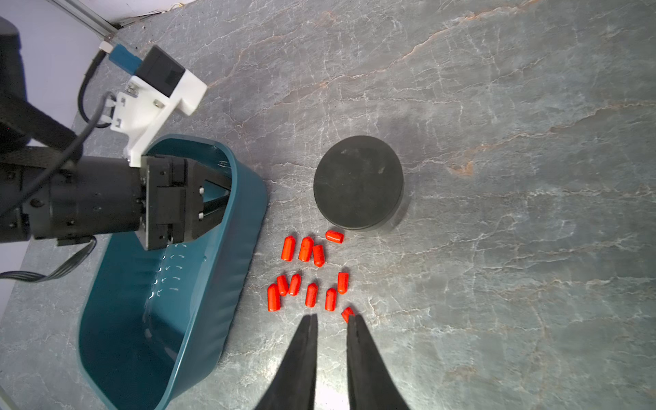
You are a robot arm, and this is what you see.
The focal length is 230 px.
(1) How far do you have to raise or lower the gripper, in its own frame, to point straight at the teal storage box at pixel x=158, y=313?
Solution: 16.6 cm down
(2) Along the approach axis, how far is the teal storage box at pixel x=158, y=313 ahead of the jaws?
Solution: about 13.8 cm
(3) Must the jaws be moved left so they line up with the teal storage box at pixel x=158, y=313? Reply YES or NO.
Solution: YES
